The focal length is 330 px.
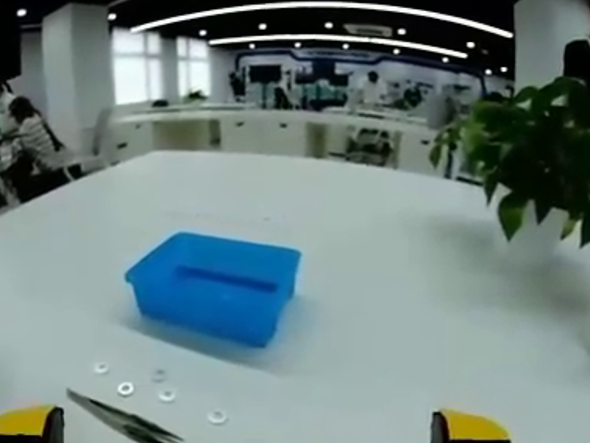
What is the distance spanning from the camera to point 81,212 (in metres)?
0.607

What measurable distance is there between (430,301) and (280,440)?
26.6 centimetres

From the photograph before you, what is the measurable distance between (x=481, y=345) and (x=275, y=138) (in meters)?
2.559

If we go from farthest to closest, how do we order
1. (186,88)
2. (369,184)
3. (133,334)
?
(186,88)
(369,184)
(133,334)

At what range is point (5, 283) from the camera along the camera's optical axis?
0.346 metres

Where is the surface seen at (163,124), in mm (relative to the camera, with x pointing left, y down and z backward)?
(1344, -1054, -3170)

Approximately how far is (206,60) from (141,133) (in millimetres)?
2695

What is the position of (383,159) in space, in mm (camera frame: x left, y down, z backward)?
(-1174, -819, -4218)

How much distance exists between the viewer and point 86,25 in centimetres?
296.6

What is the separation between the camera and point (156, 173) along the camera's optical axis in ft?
2.910

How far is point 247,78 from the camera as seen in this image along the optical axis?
4.996 meters

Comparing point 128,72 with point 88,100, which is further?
point 128,72

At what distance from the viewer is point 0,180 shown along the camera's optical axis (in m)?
1.612

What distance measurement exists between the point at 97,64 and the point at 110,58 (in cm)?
25.3

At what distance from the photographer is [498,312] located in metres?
0.371

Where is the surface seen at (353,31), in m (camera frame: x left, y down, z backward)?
(-1.042, -3.065, -4.675)

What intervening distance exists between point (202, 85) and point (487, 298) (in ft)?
18.190

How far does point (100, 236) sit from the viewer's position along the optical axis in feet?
1.656

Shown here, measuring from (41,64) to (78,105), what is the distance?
123.7 cm

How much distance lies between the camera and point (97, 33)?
3.170 m

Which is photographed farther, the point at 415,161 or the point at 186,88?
the point at 186,88

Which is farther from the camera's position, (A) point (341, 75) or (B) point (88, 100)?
(A) point (341, 75)

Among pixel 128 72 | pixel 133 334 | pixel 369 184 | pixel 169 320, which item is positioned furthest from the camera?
pixel 128 72
